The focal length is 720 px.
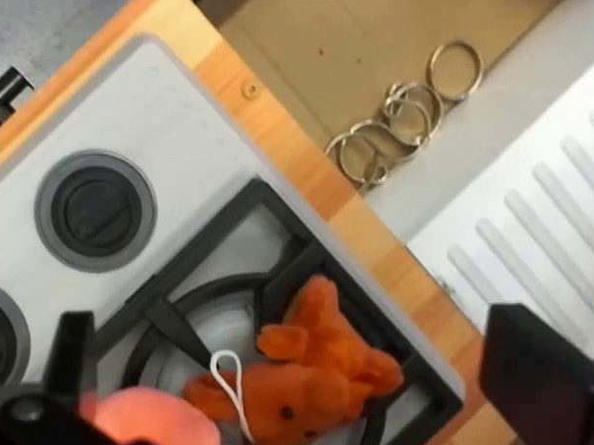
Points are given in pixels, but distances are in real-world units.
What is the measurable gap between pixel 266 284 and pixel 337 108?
0.511 ft

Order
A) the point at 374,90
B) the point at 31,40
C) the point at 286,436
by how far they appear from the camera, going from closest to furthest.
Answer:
1. the point at 286,436
2. the point at 374,90
3. the point at 31,40

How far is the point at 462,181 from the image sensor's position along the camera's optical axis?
1.177ft

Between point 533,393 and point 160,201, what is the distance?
0.18m

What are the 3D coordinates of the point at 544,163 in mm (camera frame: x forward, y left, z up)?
(356, -112, 27)

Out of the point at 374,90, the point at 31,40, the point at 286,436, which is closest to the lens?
the point at 286,436

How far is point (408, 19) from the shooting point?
16.76 inches

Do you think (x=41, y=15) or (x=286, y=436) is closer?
(x=286, y=436)

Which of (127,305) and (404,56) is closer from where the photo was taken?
(127,305)

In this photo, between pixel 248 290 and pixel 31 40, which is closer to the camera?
pixel 248 290

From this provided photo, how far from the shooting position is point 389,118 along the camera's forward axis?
0.43m

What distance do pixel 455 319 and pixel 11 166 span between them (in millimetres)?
211

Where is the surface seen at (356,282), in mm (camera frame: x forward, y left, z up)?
(311, -24, -26)

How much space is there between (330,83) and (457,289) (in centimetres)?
14.0

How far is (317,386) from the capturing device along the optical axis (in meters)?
0.27

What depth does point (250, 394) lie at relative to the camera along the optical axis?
0.910 ft

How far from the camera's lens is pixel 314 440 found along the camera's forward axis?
282 millimetres

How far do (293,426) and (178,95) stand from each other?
0.454 feet

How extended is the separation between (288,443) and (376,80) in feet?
0.74

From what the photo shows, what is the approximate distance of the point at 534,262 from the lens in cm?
35.8

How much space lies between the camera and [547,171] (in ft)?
1.17

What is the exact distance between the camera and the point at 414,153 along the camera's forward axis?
1.407ft

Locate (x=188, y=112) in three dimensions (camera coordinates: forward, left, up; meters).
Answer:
(0.289, 0.044, 0.045)
